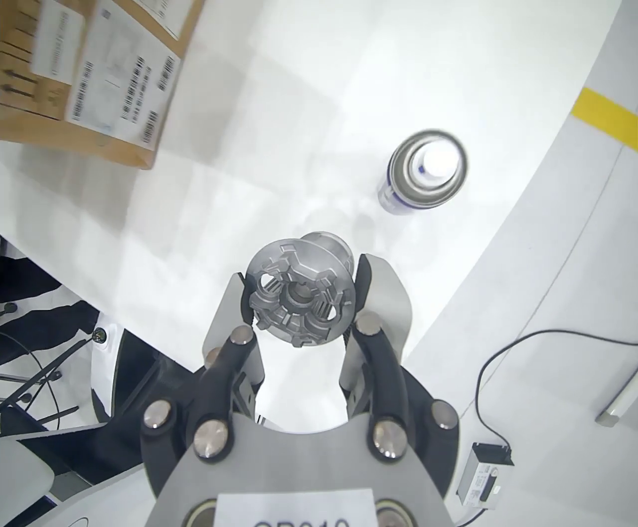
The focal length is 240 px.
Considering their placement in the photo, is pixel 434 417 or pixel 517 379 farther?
pixel 517 379

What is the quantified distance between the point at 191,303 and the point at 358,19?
35.3 cm

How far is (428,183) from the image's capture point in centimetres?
12.7

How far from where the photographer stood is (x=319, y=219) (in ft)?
0.823

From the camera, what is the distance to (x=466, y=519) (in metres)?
0.869

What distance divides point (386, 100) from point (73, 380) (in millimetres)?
1765

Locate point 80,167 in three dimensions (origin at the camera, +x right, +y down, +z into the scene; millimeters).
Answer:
(-309, -123, 306)

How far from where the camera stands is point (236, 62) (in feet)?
0.790

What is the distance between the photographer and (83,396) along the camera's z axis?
45.85 inches

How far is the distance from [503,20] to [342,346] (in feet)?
1.133

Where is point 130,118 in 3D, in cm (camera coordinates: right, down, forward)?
(-17.1, -13.4, 21.8)

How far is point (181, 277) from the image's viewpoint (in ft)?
0.986

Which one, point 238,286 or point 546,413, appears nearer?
point 238,286

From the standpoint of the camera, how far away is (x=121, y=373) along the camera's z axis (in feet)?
2.083

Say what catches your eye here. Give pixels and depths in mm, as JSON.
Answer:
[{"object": "round metal hub", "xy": [300, 293], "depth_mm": 118}]

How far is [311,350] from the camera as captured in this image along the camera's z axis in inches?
10.77

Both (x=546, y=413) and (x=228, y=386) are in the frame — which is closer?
(x=228, y=386)

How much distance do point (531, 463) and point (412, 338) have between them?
107.4cm
